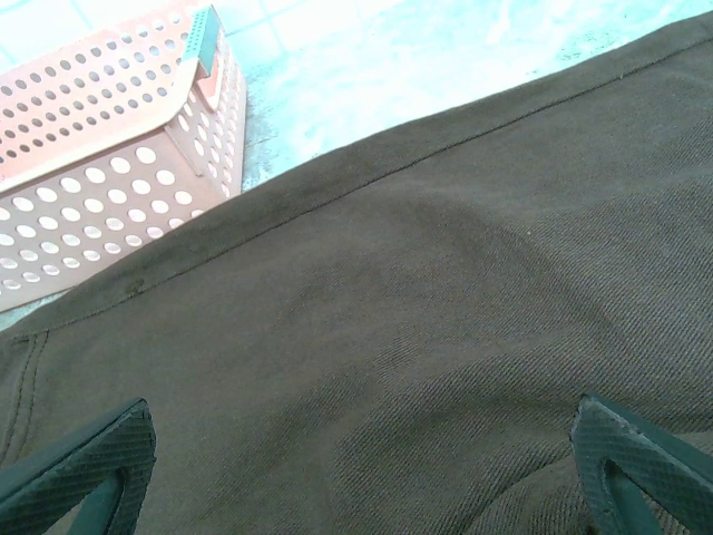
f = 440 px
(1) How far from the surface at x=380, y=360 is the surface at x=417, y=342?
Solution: Around 0.017 m.
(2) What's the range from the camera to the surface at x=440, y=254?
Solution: Around 0.211 m.
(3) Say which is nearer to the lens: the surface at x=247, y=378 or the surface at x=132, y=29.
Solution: The surface at x=247, y=378.
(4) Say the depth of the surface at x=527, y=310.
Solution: Around 0.180 m.
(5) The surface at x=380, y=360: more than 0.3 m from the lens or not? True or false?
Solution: False.
